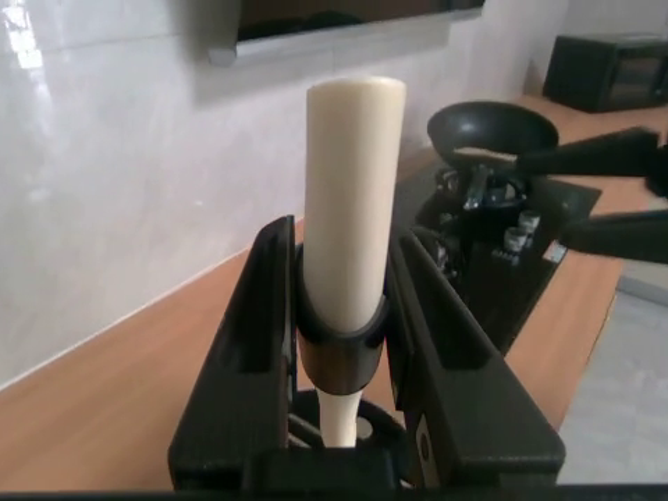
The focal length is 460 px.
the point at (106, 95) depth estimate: 54.7 centimeters
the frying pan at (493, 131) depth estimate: 107.6 centimeters
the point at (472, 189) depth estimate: 86.4 centimeters
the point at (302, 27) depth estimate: 62.6 centimeters
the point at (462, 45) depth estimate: 116.7 centimeters
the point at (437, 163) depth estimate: 110.6 centimeters
